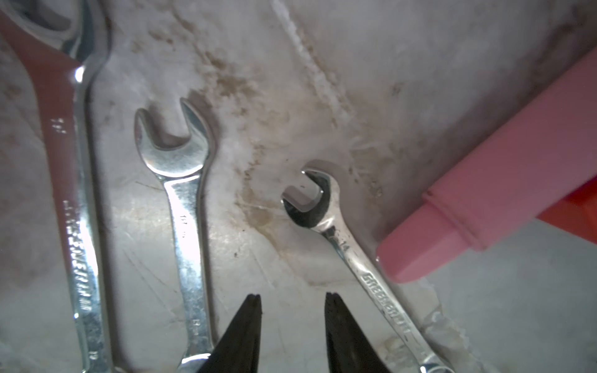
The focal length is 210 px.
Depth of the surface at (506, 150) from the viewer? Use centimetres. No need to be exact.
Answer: 8 centimetres
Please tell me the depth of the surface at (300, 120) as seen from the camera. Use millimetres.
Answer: 96 millimetres
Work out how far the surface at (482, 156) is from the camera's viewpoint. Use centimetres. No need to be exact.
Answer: 9 centimetres
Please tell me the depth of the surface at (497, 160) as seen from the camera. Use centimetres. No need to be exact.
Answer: 8 centimetres
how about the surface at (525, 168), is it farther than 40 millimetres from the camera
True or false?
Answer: True
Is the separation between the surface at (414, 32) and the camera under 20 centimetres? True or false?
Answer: True
